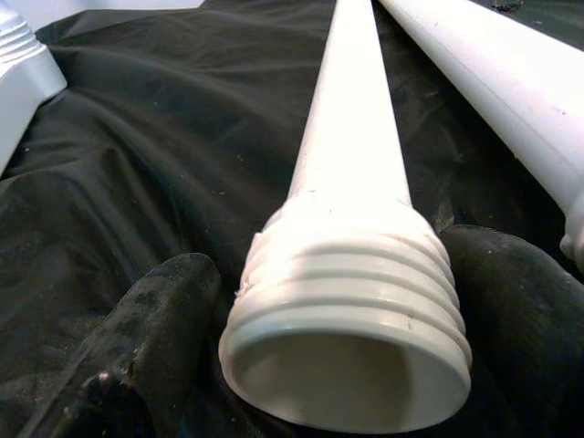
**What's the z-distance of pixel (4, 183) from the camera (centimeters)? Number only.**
16.7

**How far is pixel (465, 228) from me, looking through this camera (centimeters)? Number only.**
9.0

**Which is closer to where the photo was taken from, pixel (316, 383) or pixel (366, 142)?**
pixel (316, 383)

